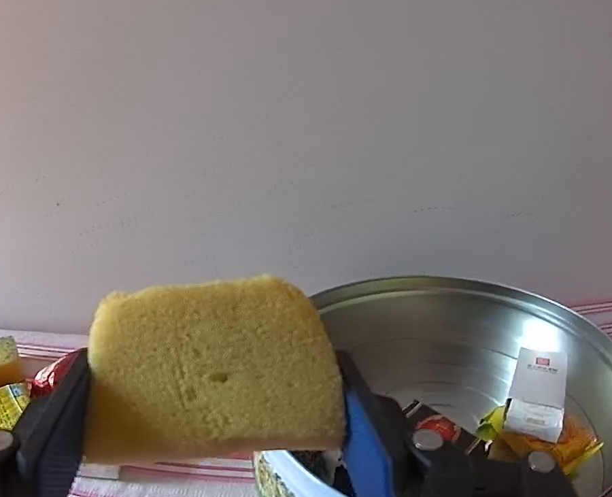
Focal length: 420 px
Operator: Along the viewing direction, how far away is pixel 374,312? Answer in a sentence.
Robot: Pixel 374,312 has a depth from the camera of 32.6cm.
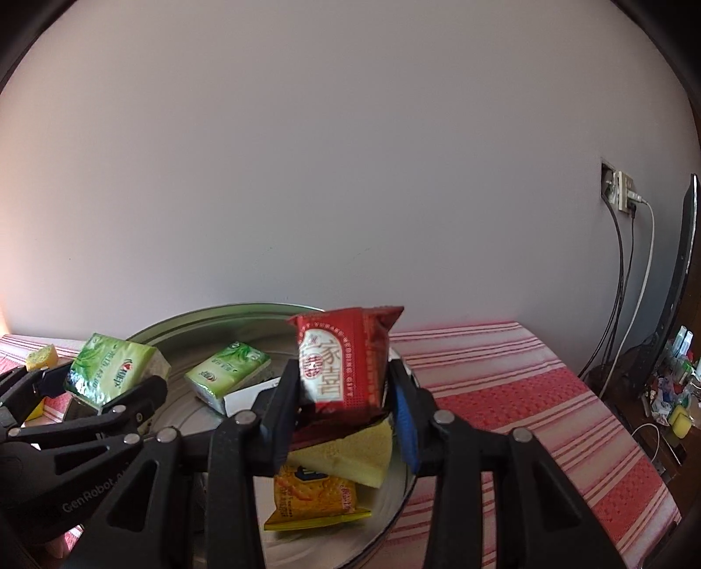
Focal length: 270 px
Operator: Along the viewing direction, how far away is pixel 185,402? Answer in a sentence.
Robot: Pixel 185,402 has a depth from the camera of 19.9cm.
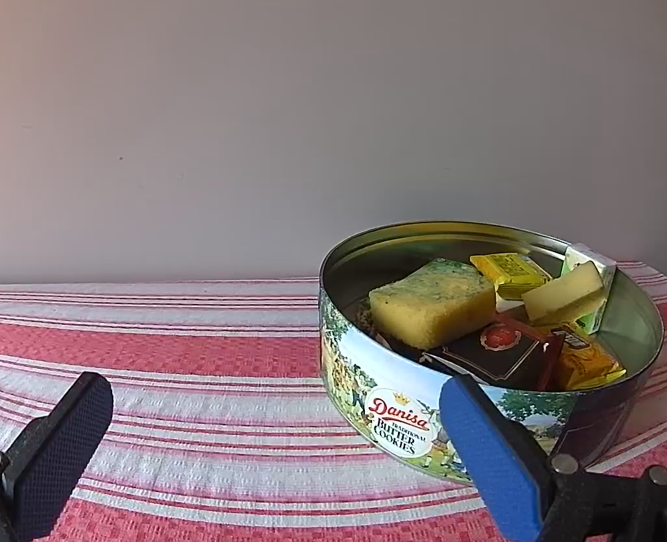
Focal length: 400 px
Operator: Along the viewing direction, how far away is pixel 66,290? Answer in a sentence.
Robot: Pixel 66,290 has a depth from the camera of 32.6cm.
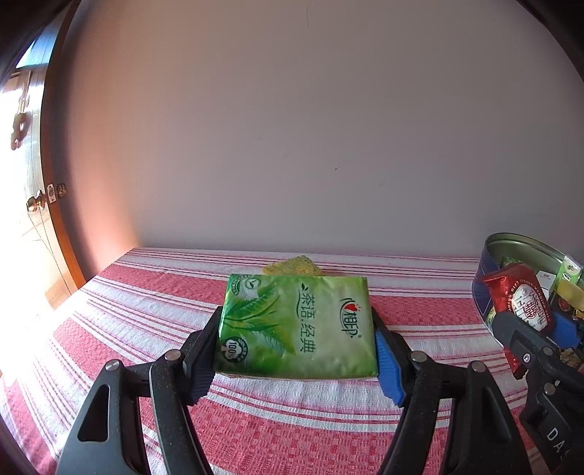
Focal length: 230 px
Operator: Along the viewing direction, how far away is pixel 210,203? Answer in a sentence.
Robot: Pixel 210,203 has a depth from the camera of 40.5cm.
